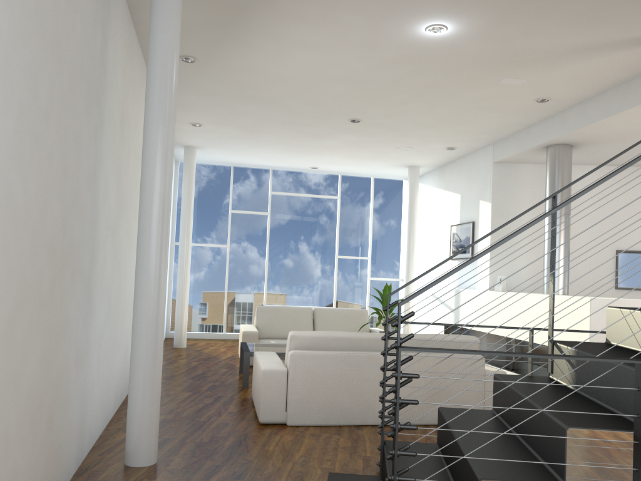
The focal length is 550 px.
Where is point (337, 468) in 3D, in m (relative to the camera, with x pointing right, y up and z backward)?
(0.08, -1.02, -2.65)

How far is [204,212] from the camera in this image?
769 cm

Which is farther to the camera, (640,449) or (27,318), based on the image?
(27,318)

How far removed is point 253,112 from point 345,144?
1425 mm

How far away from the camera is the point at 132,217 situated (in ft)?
12.4

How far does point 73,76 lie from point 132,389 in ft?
4.53

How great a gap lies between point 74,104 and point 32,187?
1.90 feet

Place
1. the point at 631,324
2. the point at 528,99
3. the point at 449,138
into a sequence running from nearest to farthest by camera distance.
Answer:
the point at 631,324, the point at 528,99, the point at 449,138

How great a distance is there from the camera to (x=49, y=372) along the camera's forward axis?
1957mm

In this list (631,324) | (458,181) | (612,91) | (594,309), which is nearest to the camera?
(631,324)

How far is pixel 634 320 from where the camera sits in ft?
7.40

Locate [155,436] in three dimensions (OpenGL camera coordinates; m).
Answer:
(-0.77, -0.85, -2.60)

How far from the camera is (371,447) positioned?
2997 mm

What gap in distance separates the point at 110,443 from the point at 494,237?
4.33 m

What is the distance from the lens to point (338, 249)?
8026mm

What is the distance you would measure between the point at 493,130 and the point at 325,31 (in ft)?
8.57

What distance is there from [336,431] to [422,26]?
2.44 meters

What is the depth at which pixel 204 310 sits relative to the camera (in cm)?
765

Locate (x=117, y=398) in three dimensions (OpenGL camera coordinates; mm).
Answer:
(-1295, -915, -3538)

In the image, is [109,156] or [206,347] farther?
[206,347]

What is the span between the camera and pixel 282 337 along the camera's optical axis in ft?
19.6

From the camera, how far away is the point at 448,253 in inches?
270
